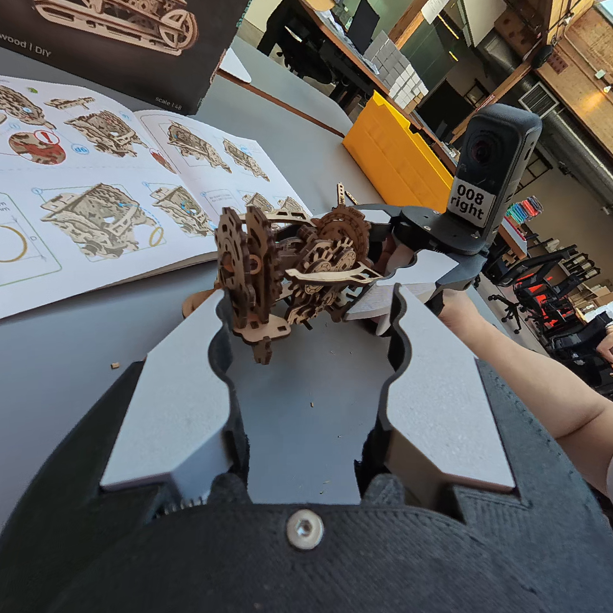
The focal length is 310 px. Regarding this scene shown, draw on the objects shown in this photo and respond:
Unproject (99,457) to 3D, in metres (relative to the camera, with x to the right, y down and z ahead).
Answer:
(-0.043, 0.032, 0.065)

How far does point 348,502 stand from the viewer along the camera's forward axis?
0.594 feet

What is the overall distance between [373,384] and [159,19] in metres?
0.313

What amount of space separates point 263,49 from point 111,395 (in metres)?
2.738

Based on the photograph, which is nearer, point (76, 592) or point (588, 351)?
point (76, 592)

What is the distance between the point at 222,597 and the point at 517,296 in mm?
5570

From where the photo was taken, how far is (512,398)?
0.247ft

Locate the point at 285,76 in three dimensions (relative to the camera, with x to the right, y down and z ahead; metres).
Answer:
(-0.040, -0.447, 0.617)

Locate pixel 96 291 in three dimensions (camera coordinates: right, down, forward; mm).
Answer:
(-103, -7, 155)

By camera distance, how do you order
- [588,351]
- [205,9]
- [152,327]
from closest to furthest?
[152,327] < [205,9] < [588,351]

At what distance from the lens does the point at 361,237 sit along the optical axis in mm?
190

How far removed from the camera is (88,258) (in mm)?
154

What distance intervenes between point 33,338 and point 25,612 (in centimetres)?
11.3

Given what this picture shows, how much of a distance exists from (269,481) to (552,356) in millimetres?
5306

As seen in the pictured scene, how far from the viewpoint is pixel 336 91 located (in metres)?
2.815

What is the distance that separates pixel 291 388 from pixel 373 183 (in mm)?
522

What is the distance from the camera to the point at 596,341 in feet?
11.489

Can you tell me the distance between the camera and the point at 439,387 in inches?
3.12

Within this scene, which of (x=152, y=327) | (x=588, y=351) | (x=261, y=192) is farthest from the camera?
(x=588, y=351)

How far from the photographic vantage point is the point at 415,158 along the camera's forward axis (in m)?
0.548

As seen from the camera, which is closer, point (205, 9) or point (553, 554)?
point (553, 554)

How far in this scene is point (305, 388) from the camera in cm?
20.9
